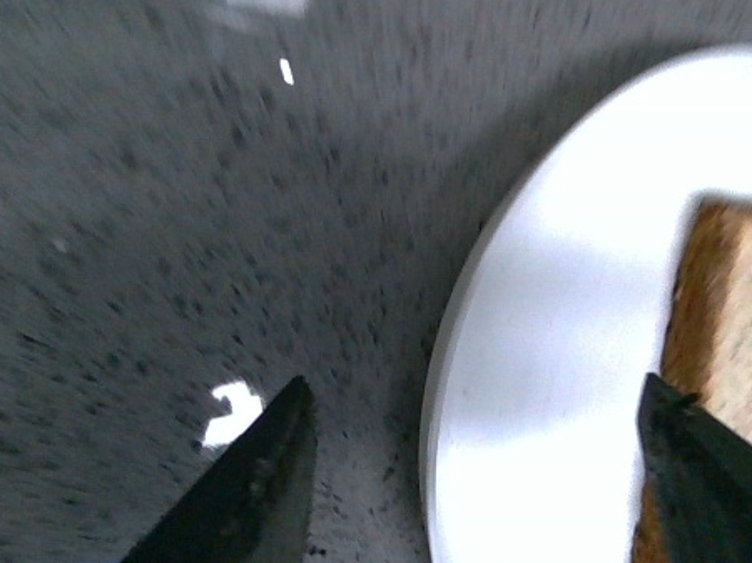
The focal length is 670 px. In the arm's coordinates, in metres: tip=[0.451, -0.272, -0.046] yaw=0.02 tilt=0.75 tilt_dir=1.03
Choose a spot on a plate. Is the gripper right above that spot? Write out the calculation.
Plate: at (548, 343)
Going straight down, the gripper lands at: (363, 379)
Offset right in the image ≈ 0.044 m
Offset up in the image ≈ 0.008 m
Image right, in the arm's axes = (cos(yaw), sin(yaw)) = (cos(0.02), sin(0.02)) = (1.000, 0.020)
Image up, in the arm's axes = (-sin(yaw), cos(yaw)) = (-0.020, 1.000)
Move = offset right × image right + offset up × image up = 0.044 × (1.000, 0.020) + 0.008 × (-0.020, 1.000) = (0.044, 0.009) m
New position = tip + move = (0.451, -0.272) + (0.044, 0.009) = (0.495, -0.263) m
Distance to move = √(0.044² + 0.009²) = 0.045 m
Lined up (within 0.02 m)? 0.045 ≥ 0.02, so no
